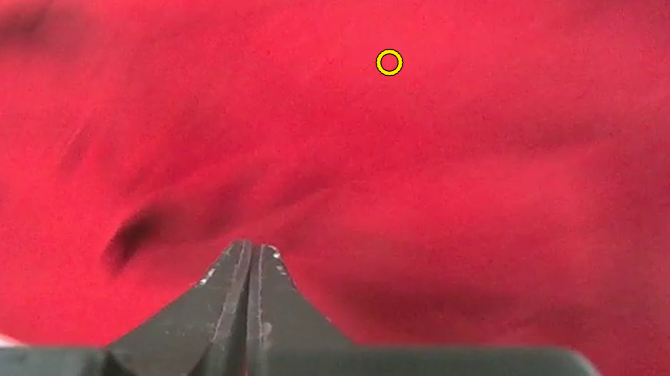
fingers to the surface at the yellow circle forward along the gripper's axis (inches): 3
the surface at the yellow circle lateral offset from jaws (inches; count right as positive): +2
